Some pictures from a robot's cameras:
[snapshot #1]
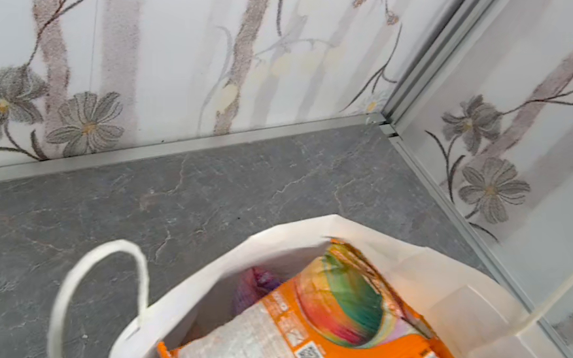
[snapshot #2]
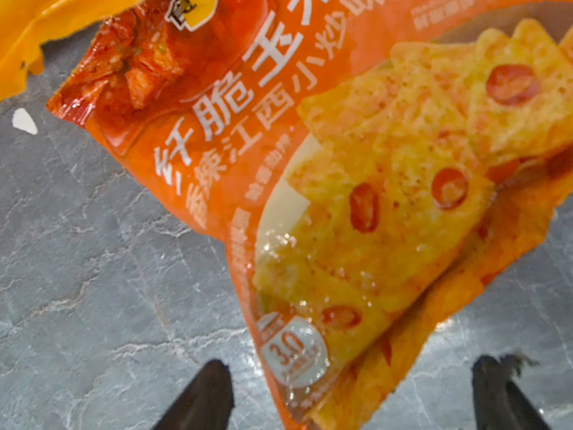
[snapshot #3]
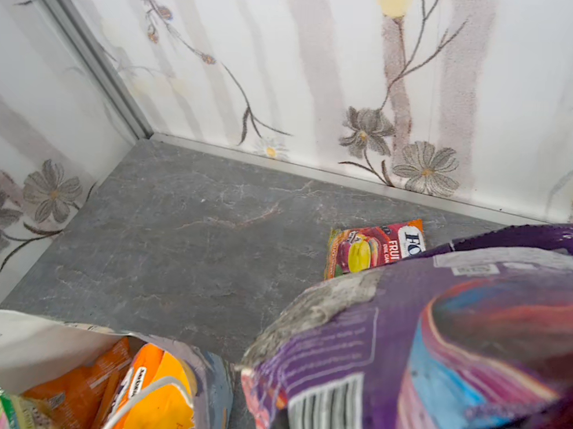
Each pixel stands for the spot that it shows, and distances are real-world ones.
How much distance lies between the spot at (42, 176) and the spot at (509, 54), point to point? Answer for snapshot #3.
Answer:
About 722 millimeters
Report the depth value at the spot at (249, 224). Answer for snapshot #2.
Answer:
About 98 millimeters
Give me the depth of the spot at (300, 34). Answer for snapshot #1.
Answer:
About 609 millimeters
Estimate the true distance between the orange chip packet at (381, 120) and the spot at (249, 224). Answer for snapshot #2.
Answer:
About 36 millimeters
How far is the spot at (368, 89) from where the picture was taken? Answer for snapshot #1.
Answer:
About 811 millimeters
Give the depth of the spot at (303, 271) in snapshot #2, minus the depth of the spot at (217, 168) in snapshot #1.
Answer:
-521 millimeters
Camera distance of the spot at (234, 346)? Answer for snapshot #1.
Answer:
About 243 millimeters
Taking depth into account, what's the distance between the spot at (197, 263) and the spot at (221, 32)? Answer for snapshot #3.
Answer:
About 320 millimeters
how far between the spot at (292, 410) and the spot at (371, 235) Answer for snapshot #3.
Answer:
About 460 millimeters
